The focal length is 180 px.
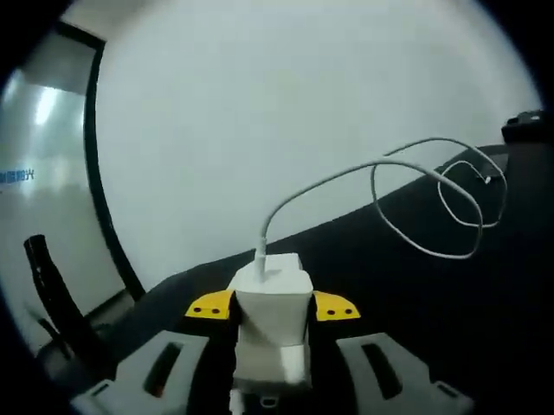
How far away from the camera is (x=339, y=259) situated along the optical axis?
239 millimetres

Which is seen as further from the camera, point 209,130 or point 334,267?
point 209,130

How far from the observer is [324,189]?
0.436 m

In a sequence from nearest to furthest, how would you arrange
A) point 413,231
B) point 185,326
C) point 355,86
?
point 185,326
point 413,231
point 355,86

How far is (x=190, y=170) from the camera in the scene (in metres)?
0.454

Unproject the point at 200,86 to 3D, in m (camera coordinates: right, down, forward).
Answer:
(-0.223, -0.354, 0.414)

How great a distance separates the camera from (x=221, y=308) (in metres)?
0.081

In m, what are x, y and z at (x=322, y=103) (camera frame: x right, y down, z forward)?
(0.117, -0.264, 0.401)

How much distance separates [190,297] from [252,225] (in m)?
0.239

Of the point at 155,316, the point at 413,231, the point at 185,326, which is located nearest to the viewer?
the point at 185,326

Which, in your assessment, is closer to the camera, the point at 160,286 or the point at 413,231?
the point at 413,231

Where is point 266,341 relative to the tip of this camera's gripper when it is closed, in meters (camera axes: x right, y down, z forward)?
(-0.018, 0.030, -0.035)

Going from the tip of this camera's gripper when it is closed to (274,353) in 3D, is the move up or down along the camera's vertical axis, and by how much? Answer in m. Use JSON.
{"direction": "down", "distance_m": 0.039}

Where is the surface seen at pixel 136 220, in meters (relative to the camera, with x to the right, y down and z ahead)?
(-0.481, 0.046, 0.491)

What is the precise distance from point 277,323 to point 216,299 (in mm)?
39

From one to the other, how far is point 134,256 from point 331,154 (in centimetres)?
74.9

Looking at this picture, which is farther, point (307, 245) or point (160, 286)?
point (160, 286)

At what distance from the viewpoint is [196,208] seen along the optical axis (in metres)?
0.469

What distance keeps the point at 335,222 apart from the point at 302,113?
0.913 feet

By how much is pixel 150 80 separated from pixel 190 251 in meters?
0.621

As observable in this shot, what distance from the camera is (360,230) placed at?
0.972ft

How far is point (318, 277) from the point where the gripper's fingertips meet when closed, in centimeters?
10.7

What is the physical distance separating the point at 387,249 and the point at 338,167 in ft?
0.888

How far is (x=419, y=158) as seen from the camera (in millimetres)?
394

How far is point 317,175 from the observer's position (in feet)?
1.420

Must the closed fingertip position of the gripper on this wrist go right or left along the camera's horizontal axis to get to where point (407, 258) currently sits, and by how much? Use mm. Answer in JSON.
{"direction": "right", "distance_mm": 136}

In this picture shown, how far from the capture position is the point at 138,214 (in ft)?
1.598
